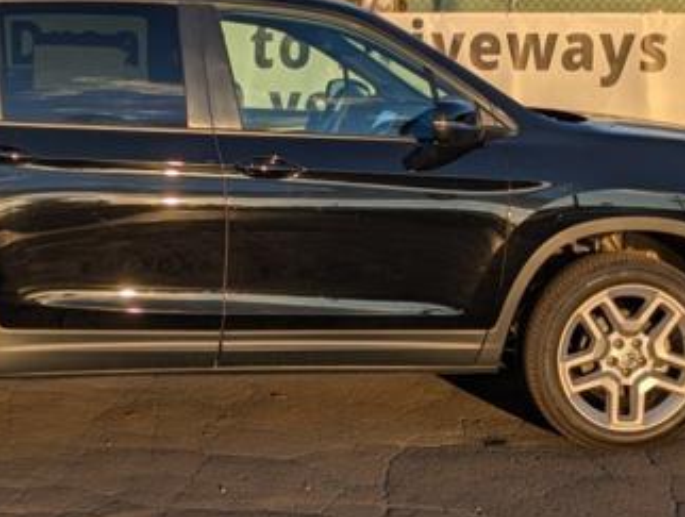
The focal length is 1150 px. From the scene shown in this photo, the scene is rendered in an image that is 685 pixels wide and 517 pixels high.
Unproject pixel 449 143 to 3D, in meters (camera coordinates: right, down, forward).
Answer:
(0.42, -0.46, 4.62)

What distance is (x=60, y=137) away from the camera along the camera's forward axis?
438 centimetres

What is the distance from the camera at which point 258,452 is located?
15.6 feet

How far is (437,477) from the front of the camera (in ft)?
15.1

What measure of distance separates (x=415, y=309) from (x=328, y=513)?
944 millimetres

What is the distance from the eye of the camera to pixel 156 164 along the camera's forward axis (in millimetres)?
4410

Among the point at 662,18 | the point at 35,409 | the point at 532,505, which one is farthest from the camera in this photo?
the point at 662,18

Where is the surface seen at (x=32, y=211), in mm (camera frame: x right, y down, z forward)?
(-1185, -176, 4330)

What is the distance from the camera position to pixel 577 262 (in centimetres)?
492

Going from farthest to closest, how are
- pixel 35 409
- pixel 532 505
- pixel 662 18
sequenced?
1. pixel 662 18
2. pixel 35 409
3. pixel 532 505

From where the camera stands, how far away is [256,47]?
4878 mm

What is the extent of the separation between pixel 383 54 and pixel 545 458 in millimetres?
1767

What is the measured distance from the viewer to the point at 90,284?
445 cm

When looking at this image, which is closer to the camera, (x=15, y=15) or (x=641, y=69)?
(x=15, y=15)

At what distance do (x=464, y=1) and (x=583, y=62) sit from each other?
28.8 feet

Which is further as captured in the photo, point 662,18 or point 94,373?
point 662,18

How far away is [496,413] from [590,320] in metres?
0.71

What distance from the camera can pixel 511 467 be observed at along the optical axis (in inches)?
187

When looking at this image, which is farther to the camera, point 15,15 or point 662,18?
point 662,18

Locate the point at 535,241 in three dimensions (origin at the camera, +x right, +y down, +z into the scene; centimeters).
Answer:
(77, -7, 477)

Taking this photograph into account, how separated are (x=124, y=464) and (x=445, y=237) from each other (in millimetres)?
1564

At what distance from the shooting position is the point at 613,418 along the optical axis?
4.98m

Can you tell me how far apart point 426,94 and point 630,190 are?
91 cm
